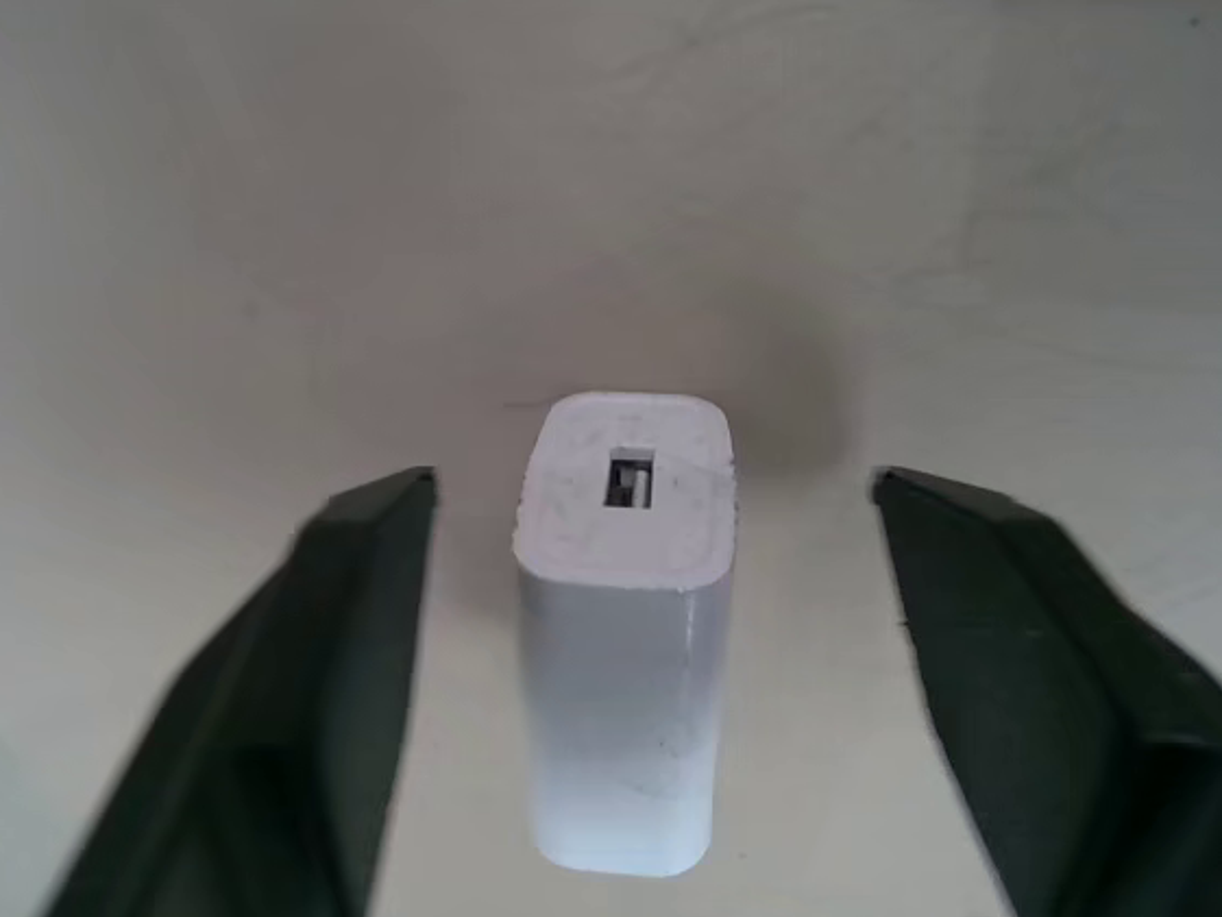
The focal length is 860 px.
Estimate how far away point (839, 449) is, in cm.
11.3
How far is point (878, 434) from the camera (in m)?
0.112
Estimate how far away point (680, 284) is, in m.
0.105
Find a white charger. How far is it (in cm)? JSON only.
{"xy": [626, 624], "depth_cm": 8.9}
